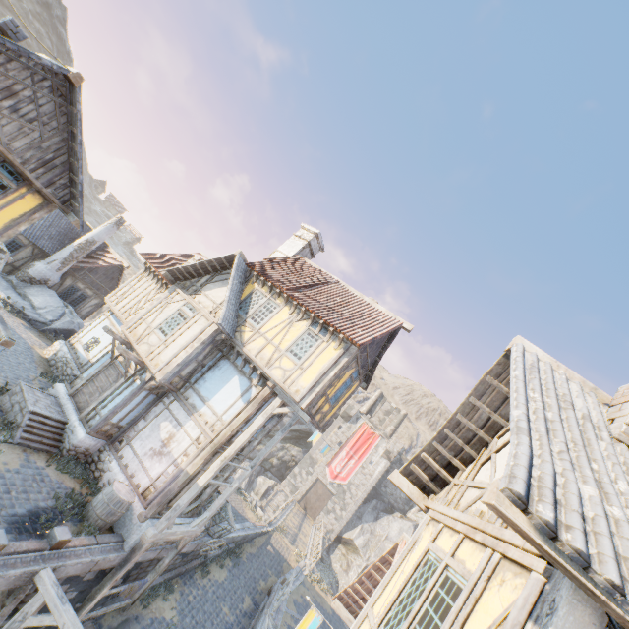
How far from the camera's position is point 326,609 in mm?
19719

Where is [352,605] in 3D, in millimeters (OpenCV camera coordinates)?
(1183, 9114, 9836)

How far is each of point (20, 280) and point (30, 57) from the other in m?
16.4

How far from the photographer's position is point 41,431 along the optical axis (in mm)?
10664

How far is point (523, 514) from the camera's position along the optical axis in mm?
2521

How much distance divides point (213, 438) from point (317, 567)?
3581 cm

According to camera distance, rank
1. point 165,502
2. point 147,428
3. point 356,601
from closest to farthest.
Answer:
1. point 356,601
2. point 165,502
3. point 147,428

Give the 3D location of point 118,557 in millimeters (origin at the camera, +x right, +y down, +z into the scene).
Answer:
(-5962, 7396, 9562)

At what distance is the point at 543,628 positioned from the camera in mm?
2504

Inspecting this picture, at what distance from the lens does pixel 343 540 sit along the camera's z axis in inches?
1526

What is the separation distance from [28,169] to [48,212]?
5.09 ft

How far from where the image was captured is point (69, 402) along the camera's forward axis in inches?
484

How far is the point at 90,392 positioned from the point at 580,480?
49.1ft

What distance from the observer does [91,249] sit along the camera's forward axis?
21891 mm

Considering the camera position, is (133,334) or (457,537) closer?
(457,537)

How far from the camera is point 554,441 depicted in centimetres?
352

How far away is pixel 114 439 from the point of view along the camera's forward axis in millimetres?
12148

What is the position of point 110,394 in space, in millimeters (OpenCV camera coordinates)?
(-7918, 3110, 12211)

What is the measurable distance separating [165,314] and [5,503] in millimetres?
7749

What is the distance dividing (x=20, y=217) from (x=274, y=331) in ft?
30.8

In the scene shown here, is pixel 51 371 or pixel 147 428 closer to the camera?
pixel 147 428

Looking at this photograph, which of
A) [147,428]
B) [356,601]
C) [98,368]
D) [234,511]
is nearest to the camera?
[356,601]

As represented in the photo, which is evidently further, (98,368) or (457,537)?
(98,368)
